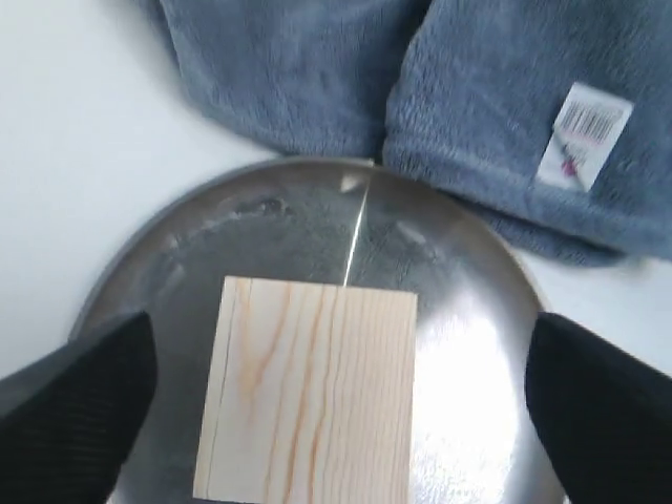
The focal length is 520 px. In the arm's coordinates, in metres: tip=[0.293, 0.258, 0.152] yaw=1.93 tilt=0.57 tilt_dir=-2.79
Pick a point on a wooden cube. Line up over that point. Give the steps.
Wooden cube: pixel (310, 389)
Where the gripper would land: (332, 364)
Gap right in the image: about -0.009 m
Gap up in the image: about -0.009 m
Image right, in the arm's axes = (cos(yaw), sin(yaw)) = (cos(1.93), sin(1.93)) = (-0.352, 0.936)
Image up, in the arm's axes = (-sin(yaw), cos(yaw)) = (-0.936, -0.352)
Move = gap right * image right + gap up * image up = -0.009 * (-0.352, 0.936) + (-0.009) * (-0.936, -0.352) = (0.012, -0.005) m
Goal = tip + move = (0.293, 0.258) + (0.012, -0.005) = (0.305, 0.253) m
Length of the move = sqrt(0.012^2 + (-0.005)^2) = 0.013 m
Lined up before moving (within 0.02 m)? 0.013 < 0.02, so yes
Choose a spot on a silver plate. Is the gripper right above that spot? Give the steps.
Silver plate: pixel (252, 226)
Where the gripper would land: (332, 364)
Gap right in the image: about -0.045 m
Gap up in the image: about 0.071 m
Image right, in the arm's axes = (cos(yaw), sin(yaw)) = (cos(1.93), sin(1.93)) = (-0.352, 0.936)
Image up, in the arm's axes = (-sin(yaw), cos(yaw)) = (-0.936, -0.352)
Move = gap right * image right + gap up * image up = -0.045 * (-0.352, 0.936) + 0.071 * (-0.936, -0.352) = (-0.051, -0.067) m
Goal = tip + move = (0.293, 0.258) + (-0.051, -0.067) = (0.242, 0.191) m
Length of the move = sqrt((-0.051)^2 + (-0.067)^2) = 0.084 m
Lined up (within 0.02 m)? 0.084 >= 0.02, so no
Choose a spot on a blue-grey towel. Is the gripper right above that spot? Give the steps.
Blue-grey towel: pixel (473, 126)
Where the gripper would land: (332, 364)
Gap right in the image: about 0.067 m
Gap up in the image: about 0.114 m
Image right, in the arm's axes = (cos(yaw), sin(yaw)) = (cos(1.93), sin(1.93)) = (-0.352, 0.936)
Image up, in the arm's axes = (-sin(yaw), cos(yaw)) = (-0.936, -0.352)
Move = gap right * image right + gap up * image up = 0.067 * (-0.352, 0.936) + 0.114 * (-0.936, -0.352) = (-0.130, 0.023) m
Goal = tip + move = (0.293, 0.258) + (-0.130, 0.023) = (0.163, 0.281) m
Length of the move = sqrt((-0.130)^2 + 0.023^2) = 0.132 m
Lined up (within 0.02 m)? 0.132 >= 0.02, so no
